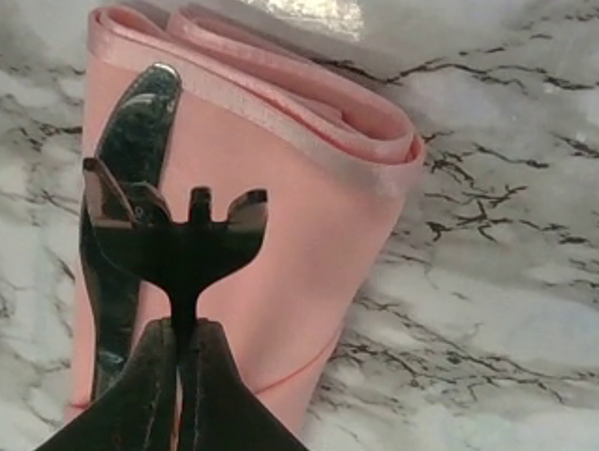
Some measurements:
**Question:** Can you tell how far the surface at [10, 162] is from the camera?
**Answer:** 0.229 meters, roughly.

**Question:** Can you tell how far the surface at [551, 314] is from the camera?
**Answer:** 0.196 meters, roughly.

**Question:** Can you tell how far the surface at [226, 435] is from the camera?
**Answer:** 0.087 meters, roughly.

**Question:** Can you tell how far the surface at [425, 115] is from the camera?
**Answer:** 0.176 meters, roughly.

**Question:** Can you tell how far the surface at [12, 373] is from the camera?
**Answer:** 0.297 meters, roughly.

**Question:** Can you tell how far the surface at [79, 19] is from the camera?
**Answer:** 0.191 meters, roughly.

